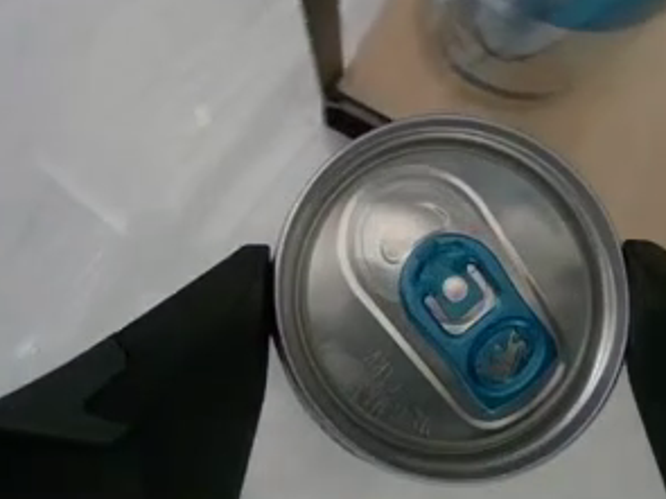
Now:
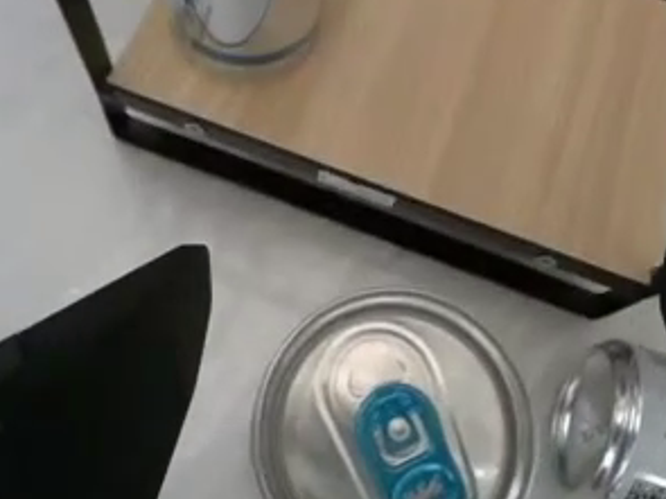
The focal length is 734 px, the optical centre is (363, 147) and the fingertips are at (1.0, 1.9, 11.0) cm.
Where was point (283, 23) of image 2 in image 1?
[547, 73]
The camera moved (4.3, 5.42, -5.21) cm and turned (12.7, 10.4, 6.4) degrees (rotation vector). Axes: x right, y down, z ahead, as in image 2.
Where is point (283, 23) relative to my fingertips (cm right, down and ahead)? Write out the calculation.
In image 1: (547, 73)
Lens distortion: small
Corrected for the turn = (547, 73) rotated by (-12.7, -10.4, -6.4) degrees = (410, 224)
Disparity in y = 224 - 23 = 201 px
Pixels from centre = 224 - 147 = 77 px
Depth = (focal length * move down - pixels from centre * move ahead) / disparity = (734 * 5.42 - 77 * (-5.21)) / 201 = (3978.28 - (-401.17)) / 201 = 4379.45 / 201 = 21.8 cm
Right of the camera = (x - centre x) * depth / focal length = (283 - 363) * 21.8 / 734 = -2.4 cm
Down from the camera = (y - centre y) * depth / focal length = (23 - 147) * 21.8 / 734 = -3.7 cm
From the fingertips = (right, down, depth) - fingertips = (-2.4, -3.7, 21.8) - (1.0, 1.9, 11.0) = (-3.4, -5.6, 10.8) cm
If I closed now, would that point be between the fingertips? no
